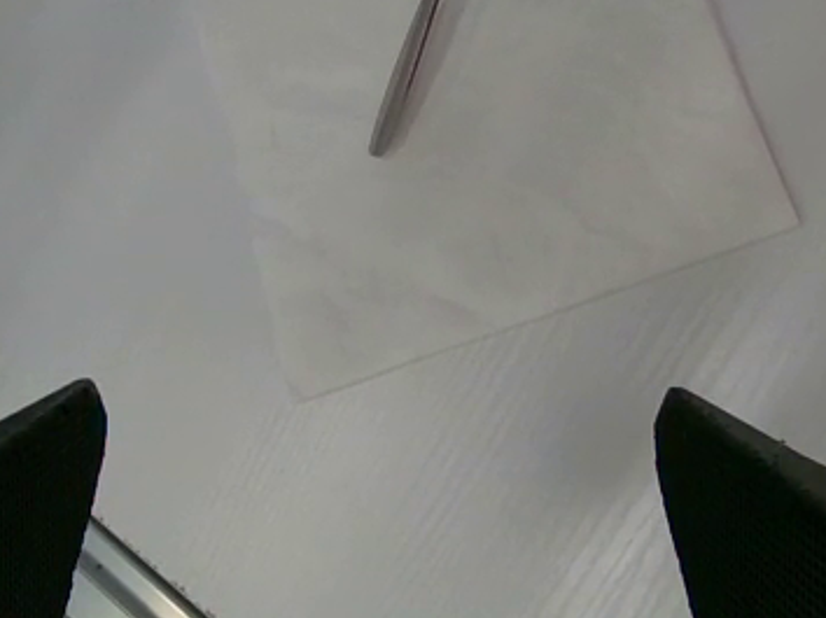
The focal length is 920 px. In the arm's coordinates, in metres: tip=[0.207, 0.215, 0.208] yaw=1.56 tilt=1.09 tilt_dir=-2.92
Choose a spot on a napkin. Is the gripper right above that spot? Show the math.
Napkin: pixel (579, 157)
Where the gripper would land: (605, 425)
Error right in the picture: about -0.005 m
Error up in the picture: about 0.097 m
Picture right, in the arm's axes = (cos(yaw), sin(yaw)) = (cos(1.56), sin(1.56)) = (0.011, 1.000)
Picture up, in the arm's axes = (-sin(yaw), cos(yaw)) = (-1.000, 0.011)
Move = error right * picture right + error up * picture up = -0.005 * (0.011, 1.000) + 0.097 * (-1.000, 0.011) = (-0.097, -0.004) m
Goal = tip + move = (0.207, 0.215) + (-0.097, -0.004) = (0.110, 0.211) m
Distance to move = sqrt((-0.097)^2 + (-0.004)^2) = 0.097 m
Lined up (within 0.02 m)? 0.097 >= 0.02, so no
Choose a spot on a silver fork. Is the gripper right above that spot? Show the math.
Silver fork: pixel (397, 99)
Where the gripper would land: (605, 425)
Error right in the picture: about -0.077 m
Error up in the picture: about 0.129 m
Picture right, in the arm's axes = (cos(yaw), sin(yaw)) = (cos(1.56), sin(1.56)) = (0.011, 1.000)
Picture up, in the arm's axes = (-sin(yaw), cos(yaw)) = (-1.000, 0.011)
Move = error right * picture right + error up * picture up = -0.077 * (0.011, 1.000) + 0.129 * (-1.000, 0.011) = (-0.130, -0.076) m
Goal = tip + move = (0.207, 0.215) + (-0.130, -0.076) = (0.077, 0.139) m
Distance to move = sqrt((-0.130)^2 + (-0.076)^2) = 0.151 m
Lined up (within 0.02 m)? 0.151 >= 0.02, so no
